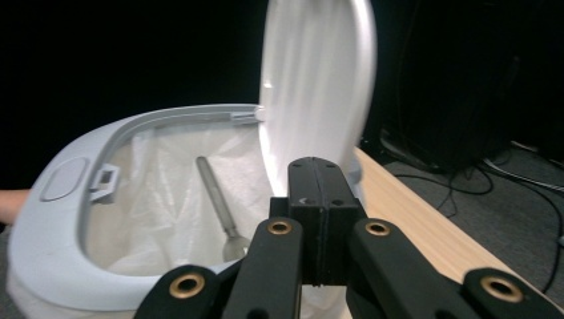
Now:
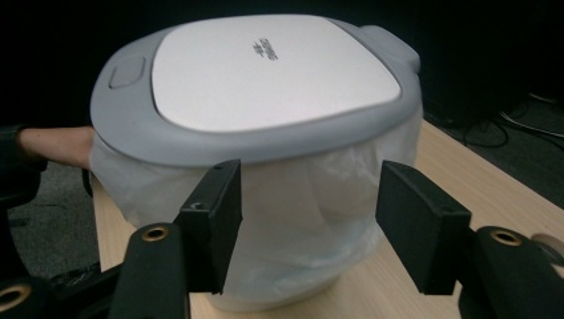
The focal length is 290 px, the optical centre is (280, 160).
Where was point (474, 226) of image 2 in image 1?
hidden
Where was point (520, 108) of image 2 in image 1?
[504, 155]
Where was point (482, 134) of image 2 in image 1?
[467, 181]
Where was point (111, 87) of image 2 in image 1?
[42, 199]
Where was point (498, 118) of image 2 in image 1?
[482, 165]
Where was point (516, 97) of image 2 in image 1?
[499, 145]
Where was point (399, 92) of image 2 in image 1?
hidden
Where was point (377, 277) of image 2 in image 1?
out of view
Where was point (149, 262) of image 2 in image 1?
on the gripper
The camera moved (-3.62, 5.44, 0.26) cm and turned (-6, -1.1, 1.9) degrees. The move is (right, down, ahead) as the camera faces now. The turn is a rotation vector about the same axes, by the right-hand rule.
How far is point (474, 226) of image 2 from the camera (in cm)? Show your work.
Same point in image 1: hidden, so can't triangulate
Estimated depth: about 39.2 cm
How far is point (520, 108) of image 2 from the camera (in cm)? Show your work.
Same point in image 1: (504, 155)
Lens distortion: small
Without the rotation = (504, 155) rotated by (6, 1.1, -1.9) degrees = (514, 116)
Disparity in y = 116 - 108 = 8 px, too small to triangulate
Estimated depth: about 172.6 cm
